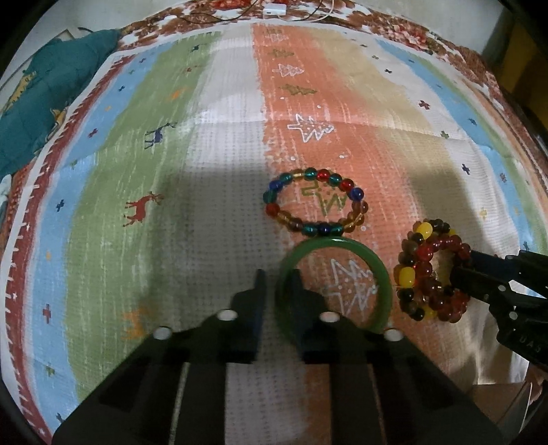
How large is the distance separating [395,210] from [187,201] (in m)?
0.153

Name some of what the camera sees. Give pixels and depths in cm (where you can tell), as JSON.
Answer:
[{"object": "green bangle", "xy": [380, 274]}, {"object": "teal cloth", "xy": [51, 85]}, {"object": "multicoloured bead bracelet", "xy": [311, 173]}, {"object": "striped mat", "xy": [205, 154], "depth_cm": 15.5}]

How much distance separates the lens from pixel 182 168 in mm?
149

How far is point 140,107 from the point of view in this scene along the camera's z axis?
188 mm

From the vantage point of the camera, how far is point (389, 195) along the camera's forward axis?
14.8 cm

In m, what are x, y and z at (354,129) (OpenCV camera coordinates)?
(0.074, -0.093, 0.177)

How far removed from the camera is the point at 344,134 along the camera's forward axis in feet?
0.566

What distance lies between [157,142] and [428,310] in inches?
10.29

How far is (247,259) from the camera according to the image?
12.4 cm

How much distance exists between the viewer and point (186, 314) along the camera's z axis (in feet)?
0.353

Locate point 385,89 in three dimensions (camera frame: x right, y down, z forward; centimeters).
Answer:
(15.2, -19.3, 22.2)

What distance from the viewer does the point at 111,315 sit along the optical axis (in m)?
0.100

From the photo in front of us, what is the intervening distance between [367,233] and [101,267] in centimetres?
19.4

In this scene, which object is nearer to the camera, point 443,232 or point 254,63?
point 443,232

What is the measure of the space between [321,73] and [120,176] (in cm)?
26.6

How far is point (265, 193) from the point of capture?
141 mm

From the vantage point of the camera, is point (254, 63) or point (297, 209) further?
point (254, 63)

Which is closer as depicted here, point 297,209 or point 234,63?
point 297,209
